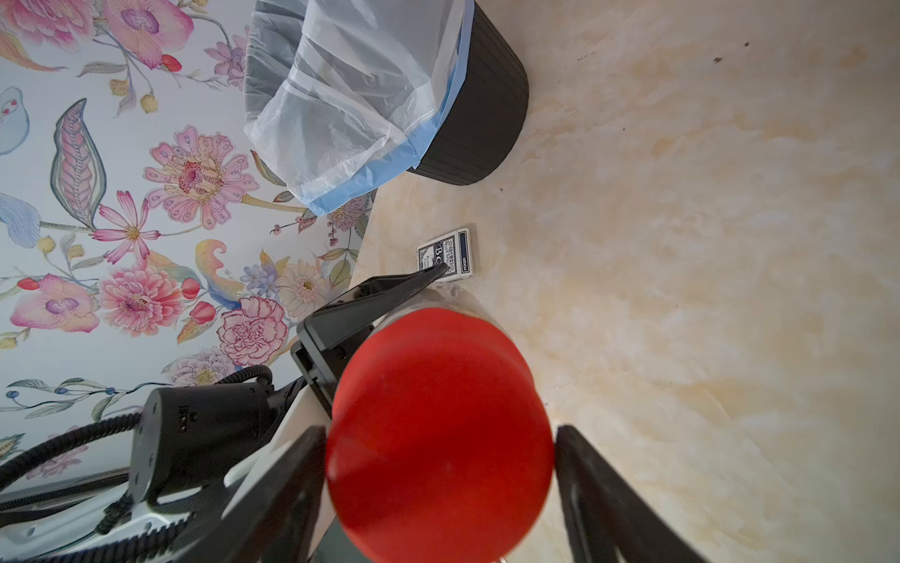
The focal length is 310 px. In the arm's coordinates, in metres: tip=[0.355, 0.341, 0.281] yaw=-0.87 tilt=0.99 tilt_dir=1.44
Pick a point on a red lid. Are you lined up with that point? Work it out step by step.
Red lid: at (438, 462)
Going straight down, the gripper lands at: (441, 449)
Error right in the image ≈ 0.007 m
Error up in the image ≈ 0.001 m
Image right, in the arm's axes = (cos(yaw), sin(yaw)) = (cos(-0.87), sin(-0.87)) = (0.645, -0.764)
Image up, in the arm's axes = (-sin(yaw), cos(yaw)) = (0.764, 0.645)
Move = error right · image right + error up · image up = 0.007 · (0.645, -0.764) + 0.001 · (0.764, 0.645) = (0.005, -0.005) m
Target = tip + move = (0.355, 0.341) + (0.005, -0.005) = (0.360, 0.336) m
Distance to move = √(0.005² + (-0.005)²) = 0.007 m
Lined up (within 0.02 m)? 0.007 < 0.02, so yes
